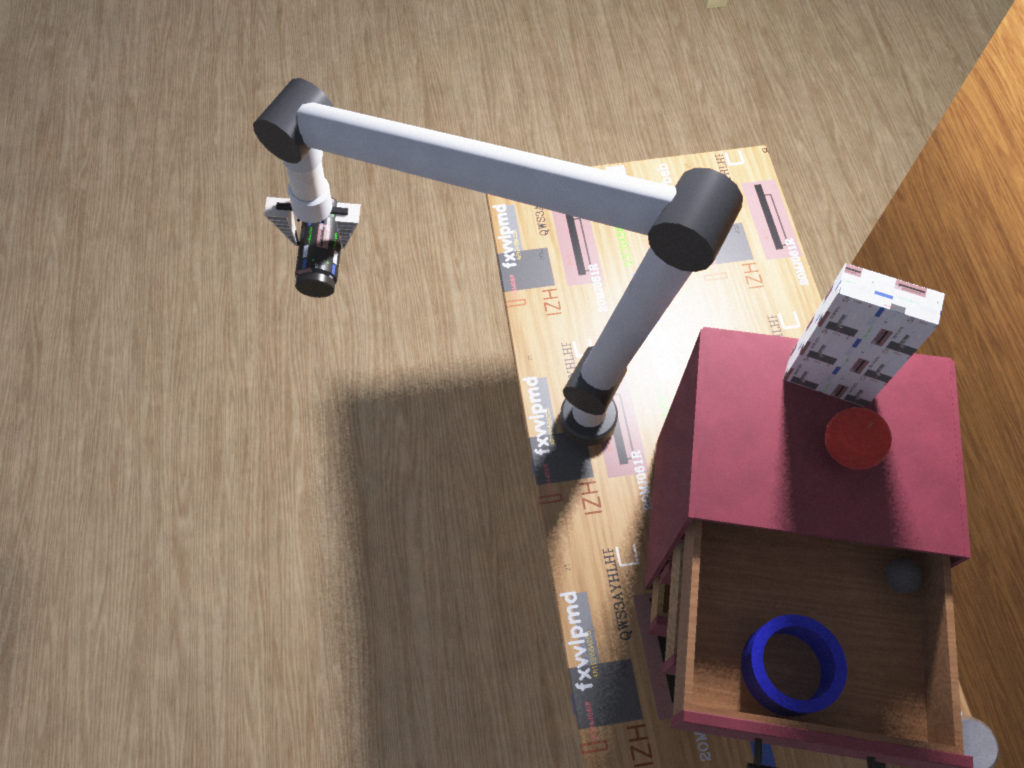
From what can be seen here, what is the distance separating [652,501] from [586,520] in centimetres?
10.6

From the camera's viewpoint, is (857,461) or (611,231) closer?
(857,461)

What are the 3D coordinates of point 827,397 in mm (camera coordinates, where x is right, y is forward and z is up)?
(370, 1000, -16)

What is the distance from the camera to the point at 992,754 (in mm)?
1049

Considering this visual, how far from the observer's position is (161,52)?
2.837 meters

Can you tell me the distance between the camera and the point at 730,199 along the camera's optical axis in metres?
0.827

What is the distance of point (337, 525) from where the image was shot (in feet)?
6.972

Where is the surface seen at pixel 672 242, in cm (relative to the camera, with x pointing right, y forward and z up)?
(15.6, 83.2, 13.8)

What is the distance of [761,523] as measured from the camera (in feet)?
3.065

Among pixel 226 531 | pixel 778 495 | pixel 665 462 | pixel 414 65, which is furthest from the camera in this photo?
pixel 414 65

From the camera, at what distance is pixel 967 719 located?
42.00 inches

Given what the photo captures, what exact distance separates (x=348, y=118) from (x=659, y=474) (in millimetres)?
662

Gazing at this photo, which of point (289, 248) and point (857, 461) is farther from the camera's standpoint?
point (289, 248)

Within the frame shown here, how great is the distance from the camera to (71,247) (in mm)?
2496

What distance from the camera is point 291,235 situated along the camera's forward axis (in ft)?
4.247

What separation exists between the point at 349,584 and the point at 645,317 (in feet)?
4.345

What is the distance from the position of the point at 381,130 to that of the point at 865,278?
547 mm
